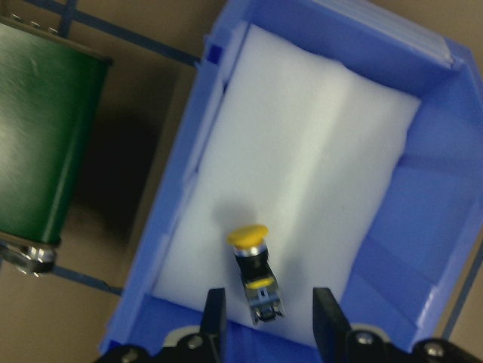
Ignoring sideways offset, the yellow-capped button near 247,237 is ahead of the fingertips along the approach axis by 14.4 centimetres.
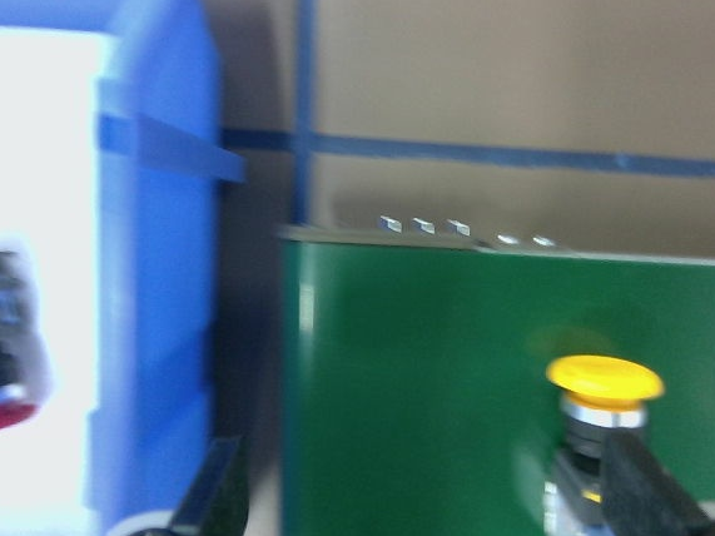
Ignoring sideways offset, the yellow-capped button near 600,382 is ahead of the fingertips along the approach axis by 6.5 centimetres.
